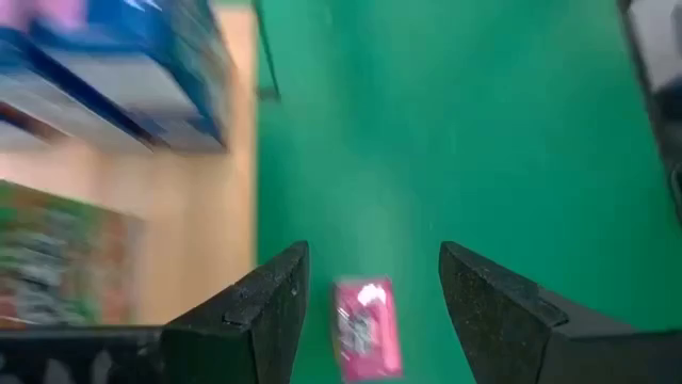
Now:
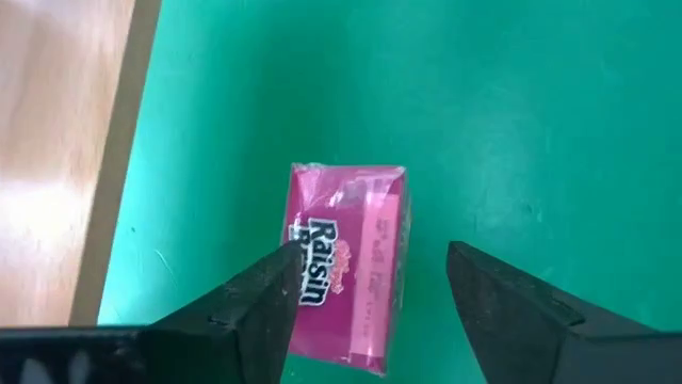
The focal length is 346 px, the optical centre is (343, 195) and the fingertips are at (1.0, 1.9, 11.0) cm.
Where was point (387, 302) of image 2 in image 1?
[397, 344]
